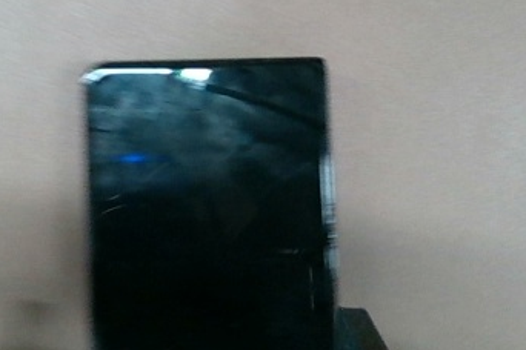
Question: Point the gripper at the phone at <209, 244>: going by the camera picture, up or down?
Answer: up

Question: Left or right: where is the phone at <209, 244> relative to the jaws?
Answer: right

